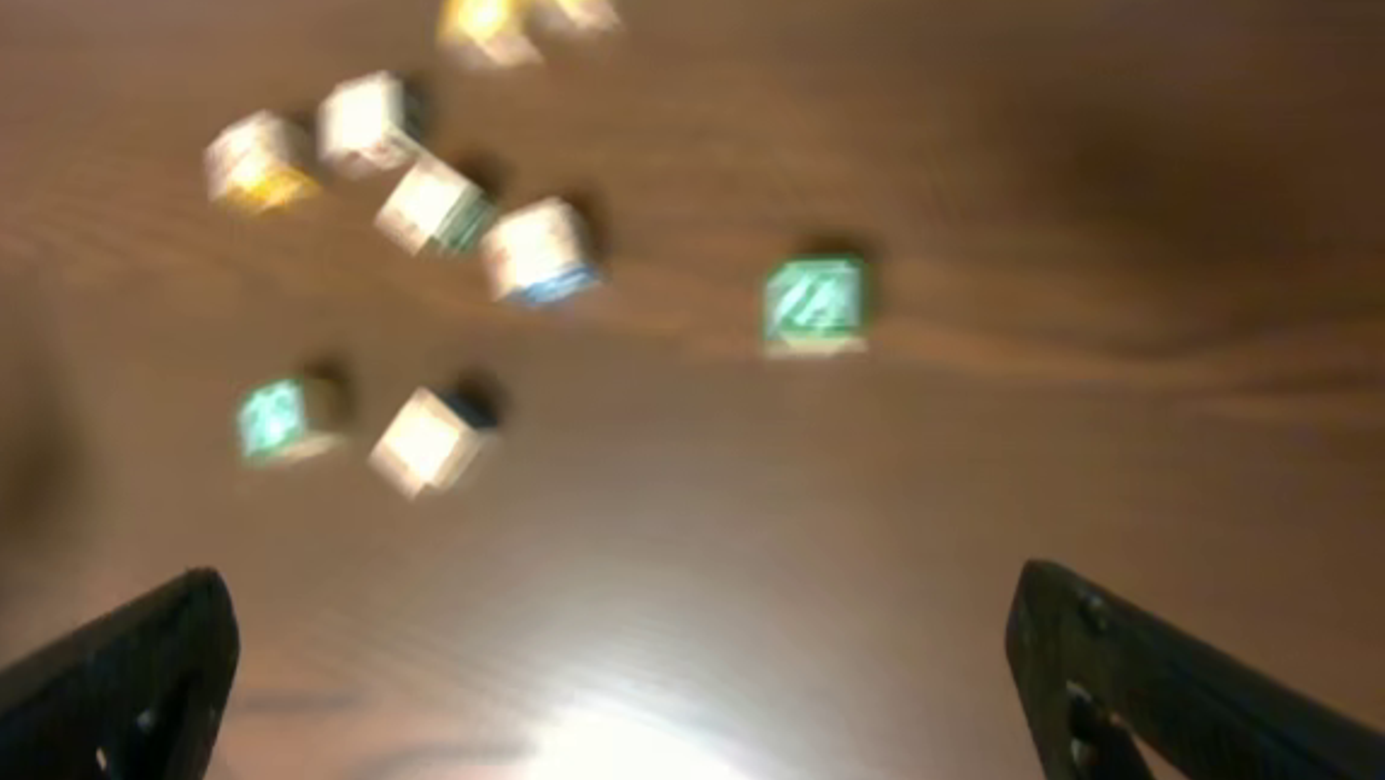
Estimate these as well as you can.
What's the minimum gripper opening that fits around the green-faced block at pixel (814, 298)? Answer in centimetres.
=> 3.6 centimetres
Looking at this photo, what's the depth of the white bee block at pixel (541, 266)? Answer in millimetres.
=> 328 millimetres
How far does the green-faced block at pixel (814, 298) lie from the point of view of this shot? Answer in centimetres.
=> 29.2 centimetres
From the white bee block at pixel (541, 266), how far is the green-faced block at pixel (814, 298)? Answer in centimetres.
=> 11.2 centimetres
